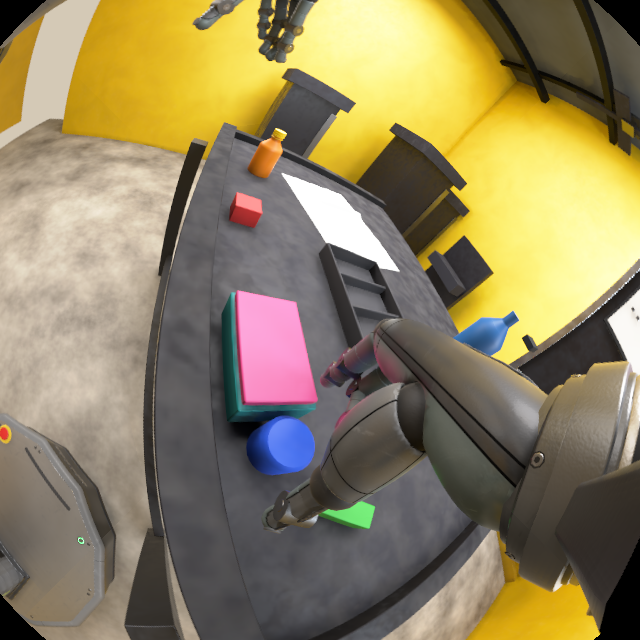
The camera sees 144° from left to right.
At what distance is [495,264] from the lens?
1828mm

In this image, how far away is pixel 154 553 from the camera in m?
0.28

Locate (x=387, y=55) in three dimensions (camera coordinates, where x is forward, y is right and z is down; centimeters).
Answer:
(131.0, 59.9, -234.9)

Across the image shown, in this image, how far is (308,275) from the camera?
43.2 cm

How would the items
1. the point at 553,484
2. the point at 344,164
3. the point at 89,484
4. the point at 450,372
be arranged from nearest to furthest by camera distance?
the point at 553,484, the point at 450,372, the point at 89,484, the point at 344,164

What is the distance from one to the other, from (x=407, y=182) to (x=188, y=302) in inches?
77.25

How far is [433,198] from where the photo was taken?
1.84 meters

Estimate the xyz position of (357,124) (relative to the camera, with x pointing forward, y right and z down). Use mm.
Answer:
(1928, 362, -1889)

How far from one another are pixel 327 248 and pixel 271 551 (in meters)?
0.47

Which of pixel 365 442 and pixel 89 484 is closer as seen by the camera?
pixel 365 442

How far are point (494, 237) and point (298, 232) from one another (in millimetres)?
2182

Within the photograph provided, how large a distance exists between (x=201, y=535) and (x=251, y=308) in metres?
0.21

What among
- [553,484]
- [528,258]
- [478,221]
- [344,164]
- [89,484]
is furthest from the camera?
[344,164]

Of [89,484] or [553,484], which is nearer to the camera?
[553,484]

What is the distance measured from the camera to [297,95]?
1199 millimetres

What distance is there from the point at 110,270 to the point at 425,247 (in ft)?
8.74

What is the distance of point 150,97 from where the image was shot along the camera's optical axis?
1198 millimetres

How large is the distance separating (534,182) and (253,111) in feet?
8.48

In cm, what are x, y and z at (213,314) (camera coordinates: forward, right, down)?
(28.2, -12.6, -0.6)

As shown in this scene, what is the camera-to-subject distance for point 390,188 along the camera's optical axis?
1.75 m

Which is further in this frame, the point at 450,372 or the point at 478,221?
the point at 478,221

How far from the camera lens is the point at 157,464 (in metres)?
0.14

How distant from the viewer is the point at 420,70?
56.33 inches
